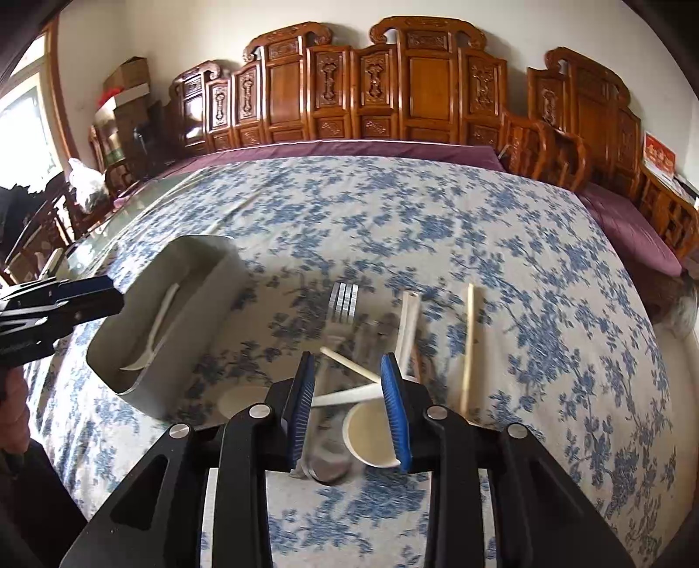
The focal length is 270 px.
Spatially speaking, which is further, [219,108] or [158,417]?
[219,108]

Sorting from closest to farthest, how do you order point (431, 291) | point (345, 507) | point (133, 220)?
point (345, 507)
point (431, 291)
point (133, 220)

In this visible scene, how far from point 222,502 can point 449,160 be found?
1.018 m

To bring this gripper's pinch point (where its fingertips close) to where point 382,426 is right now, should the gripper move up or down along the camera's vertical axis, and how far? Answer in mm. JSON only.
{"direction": "down", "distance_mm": 56}

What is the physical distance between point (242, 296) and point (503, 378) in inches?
11.03

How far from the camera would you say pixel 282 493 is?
151mm

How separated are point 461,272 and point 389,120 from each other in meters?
1.048

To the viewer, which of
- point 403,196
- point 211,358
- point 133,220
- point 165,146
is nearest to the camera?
point 211,358

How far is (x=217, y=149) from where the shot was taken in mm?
1331

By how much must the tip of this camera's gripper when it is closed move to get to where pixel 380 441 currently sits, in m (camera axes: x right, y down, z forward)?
(0.021, 0.062, 0.033)

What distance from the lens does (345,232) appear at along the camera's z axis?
0.357m

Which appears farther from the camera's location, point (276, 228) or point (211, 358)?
point (276, 228)

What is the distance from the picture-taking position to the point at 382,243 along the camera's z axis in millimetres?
333

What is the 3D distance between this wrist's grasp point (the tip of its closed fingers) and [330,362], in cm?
10.1

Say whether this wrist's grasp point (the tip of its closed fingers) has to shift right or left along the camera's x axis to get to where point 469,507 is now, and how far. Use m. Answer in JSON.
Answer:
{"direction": "right", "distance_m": 0.026}

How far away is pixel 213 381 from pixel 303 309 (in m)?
0.115

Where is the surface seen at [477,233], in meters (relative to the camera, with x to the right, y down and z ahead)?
(0.180, -0.086, 0.336)

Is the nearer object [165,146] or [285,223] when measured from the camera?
[285,223]

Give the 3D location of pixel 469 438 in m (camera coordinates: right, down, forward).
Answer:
(0.034, 0.040, 0.063)

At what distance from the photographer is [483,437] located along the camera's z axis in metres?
0.066

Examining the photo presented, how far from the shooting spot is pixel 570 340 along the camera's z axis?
0.679ft

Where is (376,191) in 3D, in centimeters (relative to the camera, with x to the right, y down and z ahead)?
(5.0, -17.8, 43.7)

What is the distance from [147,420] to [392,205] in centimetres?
43.1

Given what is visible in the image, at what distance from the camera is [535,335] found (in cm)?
21.9

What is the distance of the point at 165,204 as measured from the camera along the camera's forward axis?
549 mm

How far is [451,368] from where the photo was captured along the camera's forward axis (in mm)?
210
